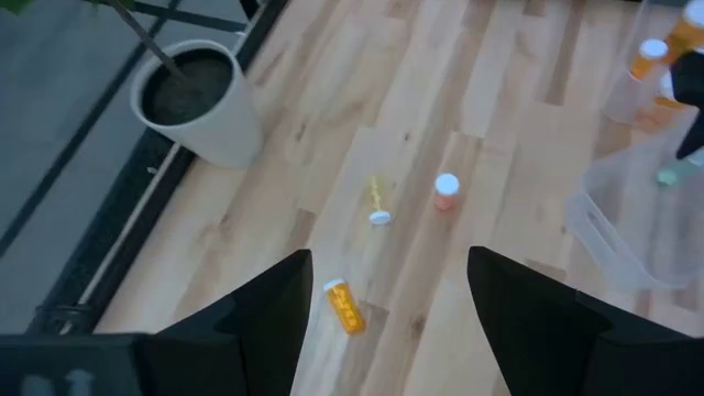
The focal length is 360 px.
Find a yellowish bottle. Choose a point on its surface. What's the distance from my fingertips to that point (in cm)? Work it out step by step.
Where the fingertips would meet: pixel (388, 264), depth ≈ 11.0 cm
Yellowish bottle: pixel (336, 289), depth ≈ 43.2 cm
Ahead = object depth − fingertip depth = 43.2 − 11.0 = 32.2 cm
Right of the fingertips ≈ -3.4 cm
Down from the fingertips ≈ 8.8 cm
Straight-line distance = √(ahead² + right² + down²) = √(32.2² + (-3.4)² + 8.8²) = 33.6 cm
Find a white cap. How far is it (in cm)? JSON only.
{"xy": [653, 47], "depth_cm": 43.4}
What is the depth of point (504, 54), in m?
0.54
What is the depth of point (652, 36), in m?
0.52
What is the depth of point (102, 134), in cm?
174.0
